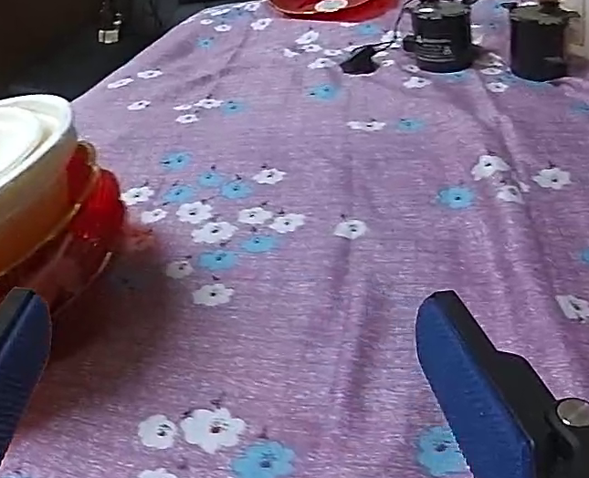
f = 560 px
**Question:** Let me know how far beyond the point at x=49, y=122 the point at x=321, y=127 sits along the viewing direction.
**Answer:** ~16.3 centimeters

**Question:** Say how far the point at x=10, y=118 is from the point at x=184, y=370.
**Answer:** ~17.4 centimeters

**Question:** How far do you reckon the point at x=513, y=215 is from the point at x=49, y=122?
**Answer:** ~26.0 centimeters

